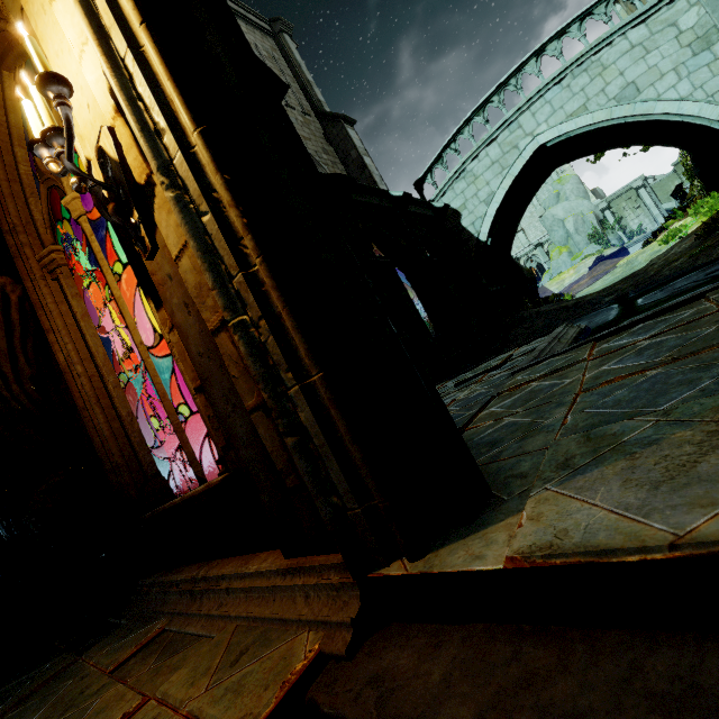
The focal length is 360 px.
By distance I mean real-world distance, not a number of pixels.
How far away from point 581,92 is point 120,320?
14.7 metres

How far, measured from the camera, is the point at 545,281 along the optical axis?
4641 centimetres

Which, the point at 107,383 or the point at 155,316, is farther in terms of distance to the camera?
the point at 107,383

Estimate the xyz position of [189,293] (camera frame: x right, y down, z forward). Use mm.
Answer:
(-775, -299, 1637)

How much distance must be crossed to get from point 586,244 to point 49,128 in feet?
163

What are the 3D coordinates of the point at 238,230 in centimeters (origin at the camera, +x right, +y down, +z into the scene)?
(-46, -49, 138)

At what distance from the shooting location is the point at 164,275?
1.73 m

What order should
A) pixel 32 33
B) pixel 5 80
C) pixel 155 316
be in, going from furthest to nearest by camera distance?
1. pixel 5 80
2. pixel 32 33
3. pixel 155 316

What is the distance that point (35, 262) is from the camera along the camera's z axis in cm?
352

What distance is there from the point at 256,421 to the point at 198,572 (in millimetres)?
1417

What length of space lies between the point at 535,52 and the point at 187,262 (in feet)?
52.0

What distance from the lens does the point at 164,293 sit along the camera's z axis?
69.7 inches

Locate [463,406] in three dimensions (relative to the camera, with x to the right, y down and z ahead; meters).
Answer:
(1.07, 0.48, 3.69)

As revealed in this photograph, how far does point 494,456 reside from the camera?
1806mm

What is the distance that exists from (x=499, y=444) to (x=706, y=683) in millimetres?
1351

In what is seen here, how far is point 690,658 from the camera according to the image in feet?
2.19

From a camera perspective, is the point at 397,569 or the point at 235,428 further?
the point at 235,428

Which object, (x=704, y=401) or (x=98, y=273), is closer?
(x=704, y=401)

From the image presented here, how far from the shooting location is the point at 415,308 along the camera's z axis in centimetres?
926

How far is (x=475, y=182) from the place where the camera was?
13.9 meters

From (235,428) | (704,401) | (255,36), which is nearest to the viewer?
(704,401)

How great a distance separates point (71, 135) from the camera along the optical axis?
1.56m

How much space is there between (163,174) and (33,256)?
3229mm
